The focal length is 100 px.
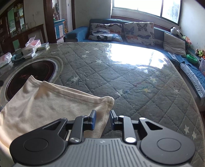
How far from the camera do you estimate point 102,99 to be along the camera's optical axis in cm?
20.0

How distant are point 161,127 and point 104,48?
42.2 centimetres

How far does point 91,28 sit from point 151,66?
1674mm

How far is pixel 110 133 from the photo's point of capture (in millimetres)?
156

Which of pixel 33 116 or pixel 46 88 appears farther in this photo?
pixel 46 88

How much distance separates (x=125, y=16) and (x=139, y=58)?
2.386 meters

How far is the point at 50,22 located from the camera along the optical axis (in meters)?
1.760

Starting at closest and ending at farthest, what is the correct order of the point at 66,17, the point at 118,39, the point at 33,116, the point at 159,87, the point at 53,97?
1. the point at 33,116
2. the point at 53,97
3. the point at 159,87
4. the point at 118,39
5. the point at 66,17

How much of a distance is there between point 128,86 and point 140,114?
0.275ft

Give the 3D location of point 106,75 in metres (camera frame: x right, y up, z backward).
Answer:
(0.012, 0.039, -0.274)

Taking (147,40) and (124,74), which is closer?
(124,74)

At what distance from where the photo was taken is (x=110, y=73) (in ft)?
0.924

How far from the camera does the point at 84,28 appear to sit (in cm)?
146.3

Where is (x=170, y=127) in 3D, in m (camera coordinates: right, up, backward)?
(0.150, -0.083, -0.159)

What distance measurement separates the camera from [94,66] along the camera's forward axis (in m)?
0.309

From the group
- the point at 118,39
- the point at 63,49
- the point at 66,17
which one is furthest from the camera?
the point at 66,17

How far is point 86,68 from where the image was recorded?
0.985 feet

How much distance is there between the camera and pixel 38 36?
1862mm

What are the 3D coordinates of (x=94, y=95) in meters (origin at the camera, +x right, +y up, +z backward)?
(-0.018, -0.014, -0.221)

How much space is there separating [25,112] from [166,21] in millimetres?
3170

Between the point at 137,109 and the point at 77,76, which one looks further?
the point at 77,76

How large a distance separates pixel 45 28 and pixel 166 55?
2826 mm

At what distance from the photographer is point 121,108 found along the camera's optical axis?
0.643ft
